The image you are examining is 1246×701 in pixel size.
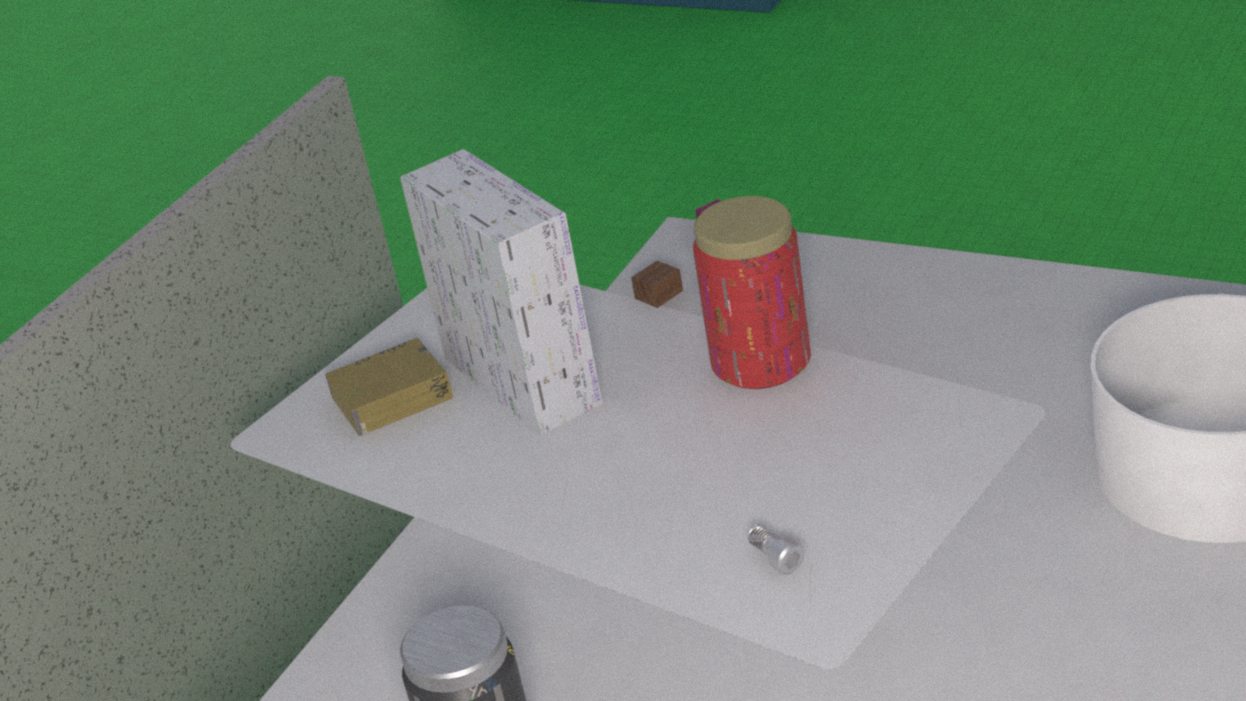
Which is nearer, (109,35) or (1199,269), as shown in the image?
(1199,269)

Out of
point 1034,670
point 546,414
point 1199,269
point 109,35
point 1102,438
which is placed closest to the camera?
point 1034,670

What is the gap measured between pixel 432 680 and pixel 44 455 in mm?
605

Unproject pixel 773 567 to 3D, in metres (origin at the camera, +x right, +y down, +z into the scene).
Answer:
(0.107, 0.153, 1.350)

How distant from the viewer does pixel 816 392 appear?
1.53 m

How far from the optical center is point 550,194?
363.5cm

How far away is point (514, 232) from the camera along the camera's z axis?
1449 millimetres

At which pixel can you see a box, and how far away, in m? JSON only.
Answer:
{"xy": [504, 289], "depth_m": 1.468}

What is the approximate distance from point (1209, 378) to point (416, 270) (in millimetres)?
2206

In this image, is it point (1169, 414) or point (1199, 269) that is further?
point (1199, 269)

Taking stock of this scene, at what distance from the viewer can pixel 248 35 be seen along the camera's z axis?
14.794 ft

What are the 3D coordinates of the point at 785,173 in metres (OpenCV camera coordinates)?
(0.303, -0.329, 3.562)

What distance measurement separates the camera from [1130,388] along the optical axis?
142.2 cm

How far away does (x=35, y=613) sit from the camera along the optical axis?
5.315 ft

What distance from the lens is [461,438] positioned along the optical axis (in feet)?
5.10

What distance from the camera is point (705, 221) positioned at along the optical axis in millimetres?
1505

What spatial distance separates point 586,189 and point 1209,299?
7.570ft

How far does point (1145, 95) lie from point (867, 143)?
0.53 m
